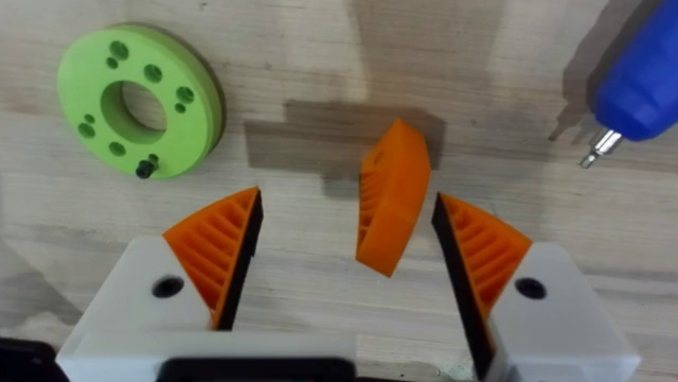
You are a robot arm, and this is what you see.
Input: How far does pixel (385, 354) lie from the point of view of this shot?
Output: approx. 35.3 cm
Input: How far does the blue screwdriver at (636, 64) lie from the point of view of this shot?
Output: approx. 17.6 cm
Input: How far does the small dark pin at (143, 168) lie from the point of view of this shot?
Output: approx. 23.2 cm
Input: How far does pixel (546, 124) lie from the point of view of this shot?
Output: approx. 23.0 cm
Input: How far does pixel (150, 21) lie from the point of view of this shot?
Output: approx. 21.4 cm
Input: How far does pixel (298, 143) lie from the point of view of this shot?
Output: approx. 24.7 cm
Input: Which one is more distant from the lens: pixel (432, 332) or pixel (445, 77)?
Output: pixel (432, 332)
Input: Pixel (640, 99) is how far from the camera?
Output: approx. 17.6 cm
